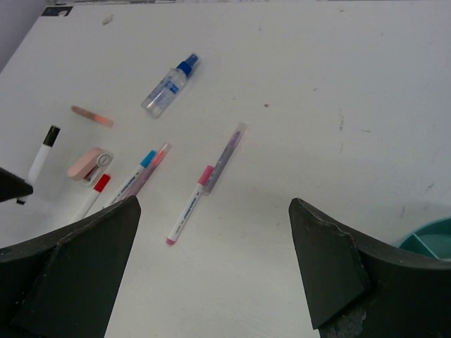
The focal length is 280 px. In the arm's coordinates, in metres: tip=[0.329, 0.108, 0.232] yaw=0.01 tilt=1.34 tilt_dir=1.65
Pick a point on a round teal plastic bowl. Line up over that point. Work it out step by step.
Round teal plastic bowl: pixel (431, 238)
Spot straight below the gripper: (272, 259)
Error right in the picture ≈ 0.156 m
Error up in the picture ≈ 0.006 m
Picture right, in the arm's axes = (cos(yaw), sin(yaw)) = (cos(0.01), sin(0.01)) = (1.000, 0.010)
Picture up, in the arm's axes = (-sin(yaw), cos(yaw)) = (-0.010, 1.000)
Move = error right · picture right + error up · picture up = 0.156 · (1.000, 0.010) + 0.006 · (-0.010, 1.000) = (0.156, 0.008) m
Target = tip + move = (0.329, 0.108) + (0.156, 0.008) = (0.485, 0.116) m
Distance to move = √(0.156² + 0.008²) = 0.156 m
Lined up to begin with (within 0.02 m)? 0.156 ≥ 0.02, so no
